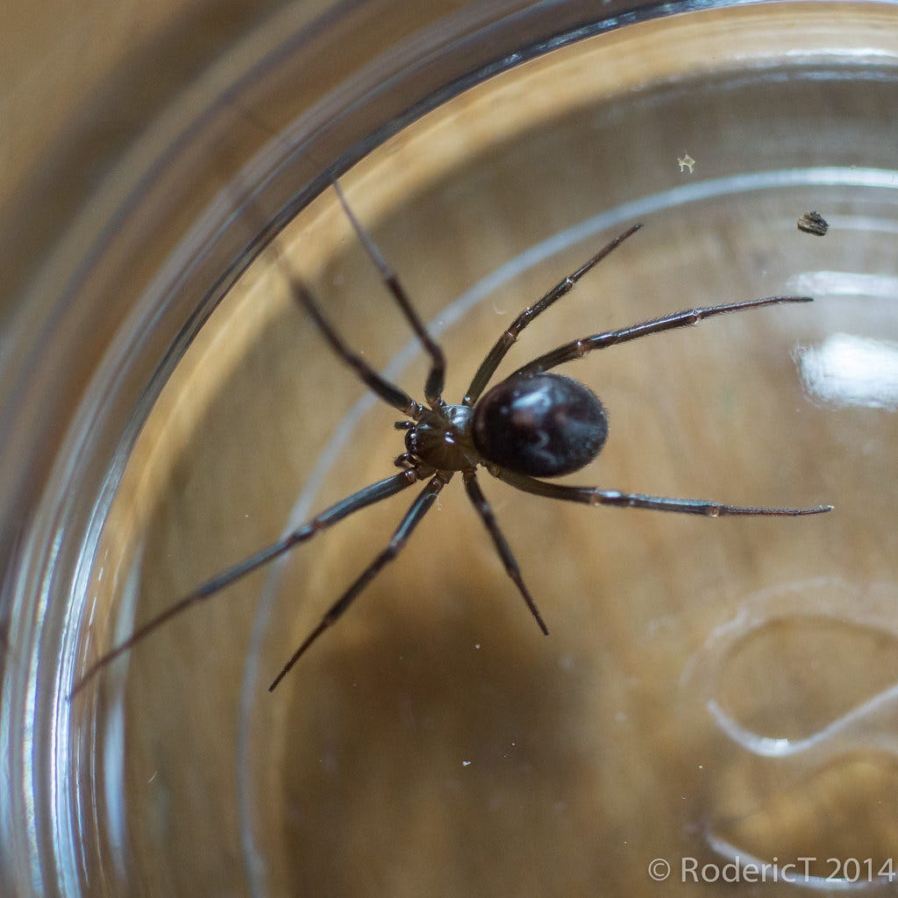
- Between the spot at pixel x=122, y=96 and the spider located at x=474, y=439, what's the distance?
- Approx. 0.9 inches.
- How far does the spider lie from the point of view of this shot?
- Approx. 2.5 inches.
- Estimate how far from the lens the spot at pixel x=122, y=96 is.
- Approx. 2.5 inches.
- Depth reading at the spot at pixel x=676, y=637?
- Approx. 2.6 inches.
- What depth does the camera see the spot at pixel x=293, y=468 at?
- Approx. 2.7 inches.
